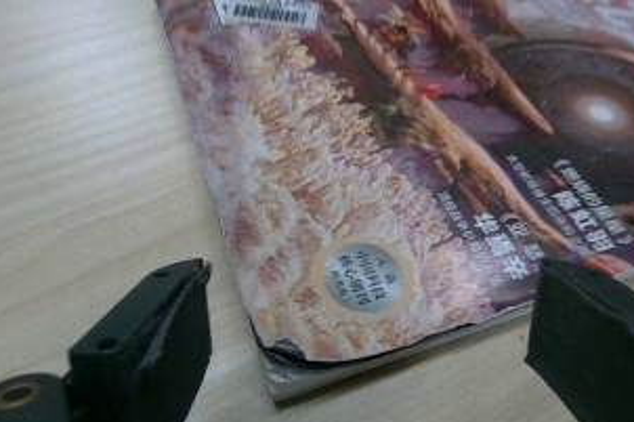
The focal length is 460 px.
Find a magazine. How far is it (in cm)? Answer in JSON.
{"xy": [444, 141], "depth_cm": 16.9}
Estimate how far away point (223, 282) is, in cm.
13.9
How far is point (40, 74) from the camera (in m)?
0.180
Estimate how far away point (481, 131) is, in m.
0.173
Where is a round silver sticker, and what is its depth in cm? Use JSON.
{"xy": [362, 271], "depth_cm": 13.7}
